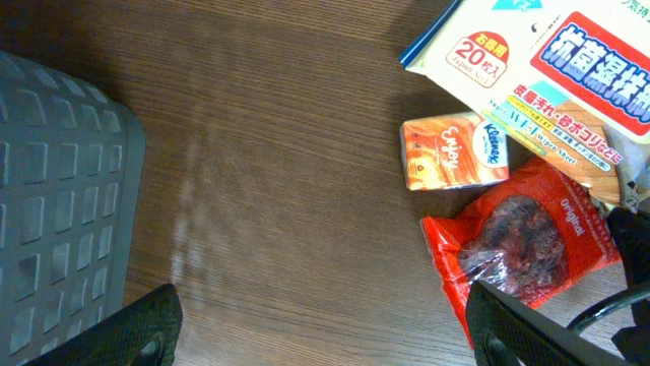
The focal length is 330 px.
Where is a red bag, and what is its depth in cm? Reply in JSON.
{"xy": [528, 239], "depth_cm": 24.2}
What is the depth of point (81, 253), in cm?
24.3
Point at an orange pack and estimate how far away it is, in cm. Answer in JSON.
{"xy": [452, 153], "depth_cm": 24.7}
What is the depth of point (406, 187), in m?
0.28
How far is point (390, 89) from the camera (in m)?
0.28
